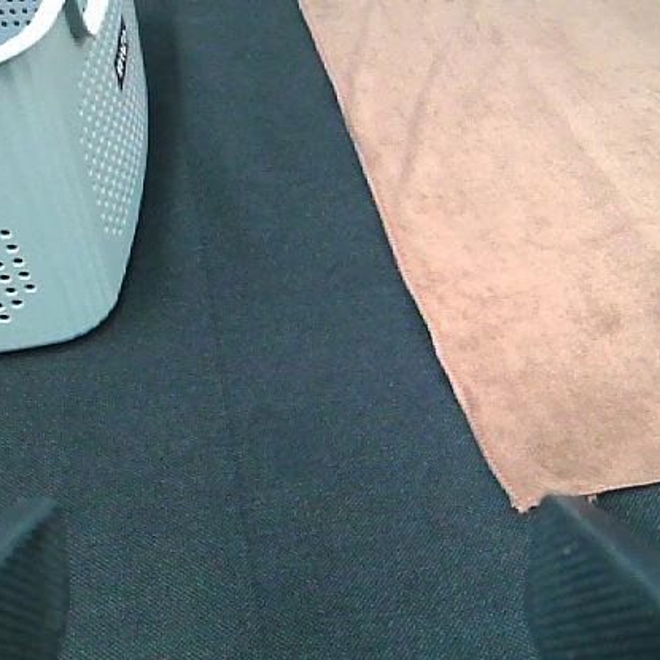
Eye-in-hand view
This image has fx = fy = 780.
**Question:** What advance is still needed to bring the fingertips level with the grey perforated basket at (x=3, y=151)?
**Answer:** 27.4cm

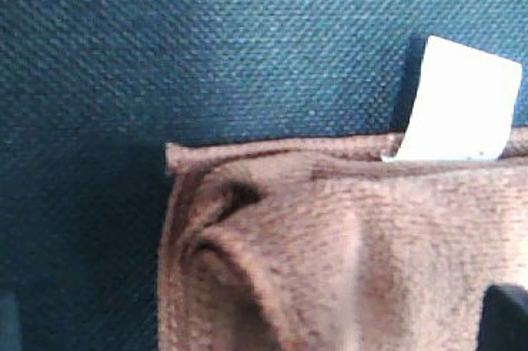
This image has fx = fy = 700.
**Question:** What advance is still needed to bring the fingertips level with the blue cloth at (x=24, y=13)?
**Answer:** 3.8cm

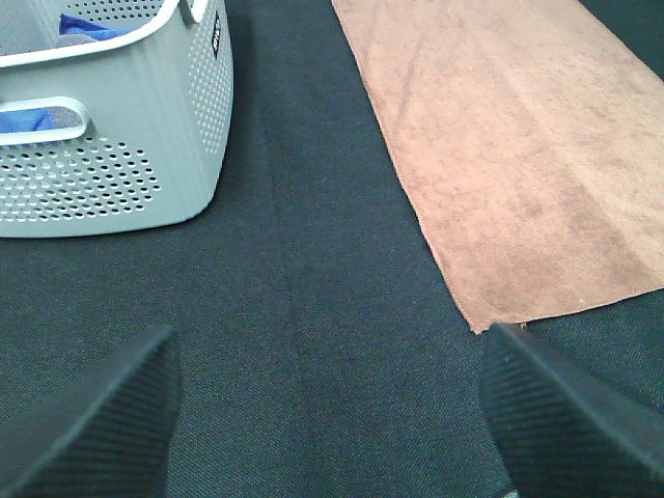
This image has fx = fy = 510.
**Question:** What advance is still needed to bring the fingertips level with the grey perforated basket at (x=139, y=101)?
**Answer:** 27.5cm

